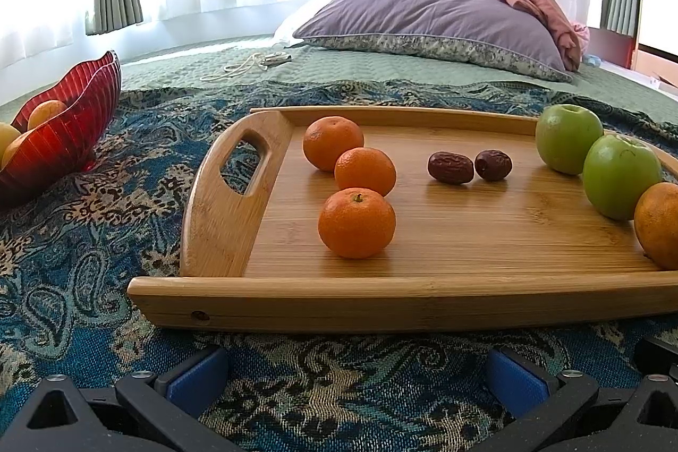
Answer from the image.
(1) If you're looking at the green apple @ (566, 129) in the image and want to look at the large orange @ (356, 223) next, which way do you shift your gaze, right or left?
a) left b) right
Solution: a) left
(2) Which way should I push the green apple to get it closer to the large orange @ (356, 223): right or left, from the camera's view?
a) left b) right
Solution: a) left
(3) After turning the picture upside down, would the green apple end up nearer the top edge than the large orange @ (356, 223)?
a) yes b) no
Solution: b) no
